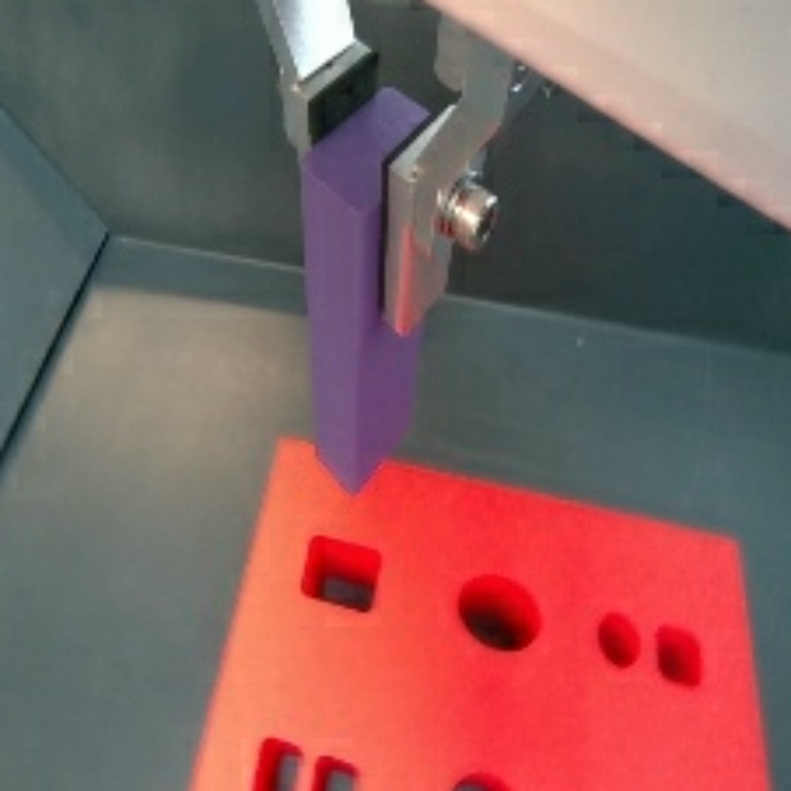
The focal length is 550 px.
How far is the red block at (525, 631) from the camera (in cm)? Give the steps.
True size ≈ 23.1 cm
Opposite edges: (232, 631), (747, 631)
Size in pixels = 747 - 232 = 515 px
Distance from the camera = focal length · true size / size in pixels = 550 · 23.1 / 515 = 24.7 cm
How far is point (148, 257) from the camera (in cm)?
42.8
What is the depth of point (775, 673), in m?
0.28
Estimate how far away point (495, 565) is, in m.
0.26
